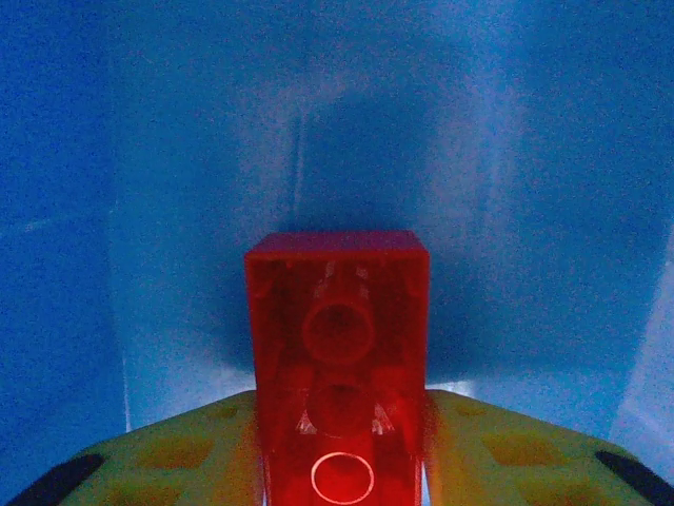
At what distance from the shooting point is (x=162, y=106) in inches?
3.38

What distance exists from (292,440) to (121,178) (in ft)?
0.222

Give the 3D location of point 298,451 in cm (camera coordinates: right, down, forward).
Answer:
(-0.8, 4.0, 8.4)

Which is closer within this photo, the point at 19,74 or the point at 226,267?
the point at 19,74

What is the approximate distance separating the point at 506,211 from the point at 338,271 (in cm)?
4.0

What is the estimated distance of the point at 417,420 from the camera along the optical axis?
8.1cm

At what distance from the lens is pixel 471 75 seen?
3.27 inches

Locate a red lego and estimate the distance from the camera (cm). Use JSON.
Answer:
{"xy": [337, 348], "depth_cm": 8.1}

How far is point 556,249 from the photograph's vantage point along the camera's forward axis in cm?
9.0

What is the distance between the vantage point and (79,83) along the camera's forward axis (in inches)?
3.11

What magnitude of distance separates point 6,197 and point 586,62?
0.357 feet

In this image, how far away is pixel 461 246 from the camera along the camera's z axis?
0.301 feet

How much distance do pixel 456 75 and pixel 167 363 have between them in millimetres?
94

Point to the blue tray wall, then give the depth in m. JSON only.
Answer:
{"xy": [158, 158], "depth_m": 0.089}

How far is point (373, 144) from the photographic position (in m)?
0.087

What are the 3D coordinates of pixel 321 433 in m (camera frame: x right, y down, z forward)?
(-0.003, 0.036, 0.083)

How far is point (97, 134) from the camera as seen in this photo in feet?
0.279
